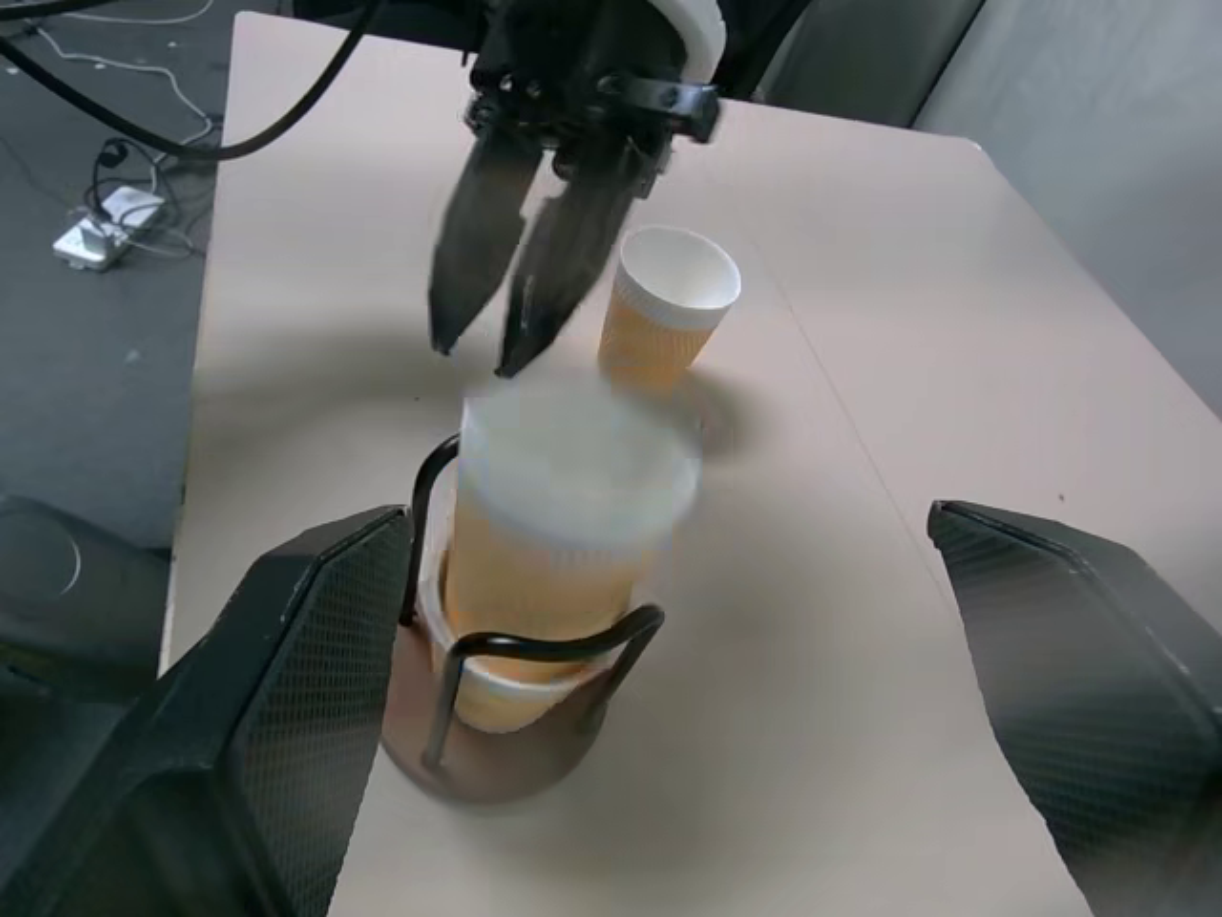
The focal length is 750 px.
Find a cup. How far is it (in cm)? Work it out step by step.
Location: (676, 287)
Edges: (653, 391), (689, 231)
Size in pixels = √((689 - 653)² + (391 - 231)²) = 164 px
Physical size ≈ 9.1 cm
Distance = focal length × physical size / size in pixels = 750 × 9.1 / 164 = 41.6 cm
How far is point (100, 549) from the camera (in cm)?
40.4
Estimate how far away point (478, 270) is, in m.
0.219
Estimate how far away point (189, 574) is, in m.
0.315
